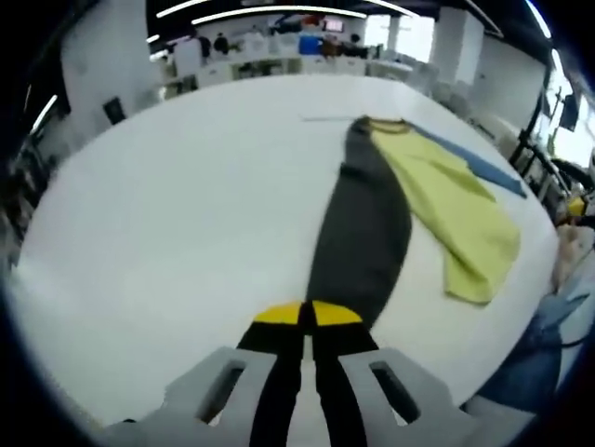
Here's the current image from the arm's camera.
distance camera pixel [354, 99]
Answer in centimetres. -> about 53.9 cm
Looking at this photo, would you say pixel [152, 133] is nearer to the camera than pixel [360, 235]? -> no
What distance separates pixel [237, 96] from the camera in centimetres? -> about 56.4 cm
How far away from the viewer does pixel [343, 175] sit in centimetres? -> about 28.6 cm
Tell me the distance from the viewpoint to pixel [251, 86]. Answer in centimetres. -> about 65.2 cm
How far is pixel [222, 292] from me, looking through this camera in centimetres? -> about 17.9 cm
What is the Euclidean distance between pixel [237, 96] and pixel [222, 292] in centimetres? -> about 64.7 cm
